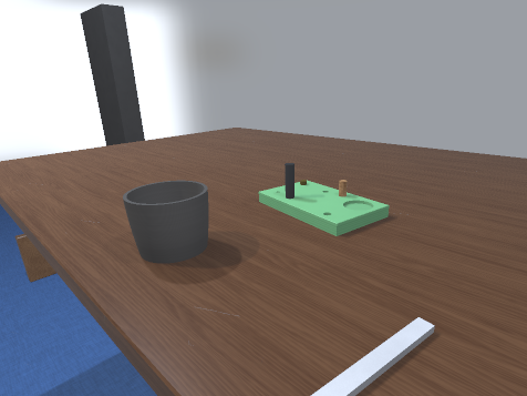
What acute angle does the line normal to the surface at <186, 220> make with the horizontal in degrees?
Roughly 4°.
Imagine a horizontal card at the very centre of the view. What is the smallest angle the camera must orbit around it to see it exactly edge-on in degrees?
Roughly 18°.
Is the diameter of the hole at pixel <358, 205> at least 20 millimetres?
Yes.
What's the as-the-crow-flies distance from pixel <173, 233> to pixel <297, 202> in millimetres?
Roughly 212 millimetres.
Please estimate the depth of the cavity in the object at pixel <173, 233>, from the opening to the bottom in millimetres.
Roughly 72 millimetres.
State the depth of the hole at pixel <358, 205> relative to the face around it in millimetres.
Roughly 5 millimetres.
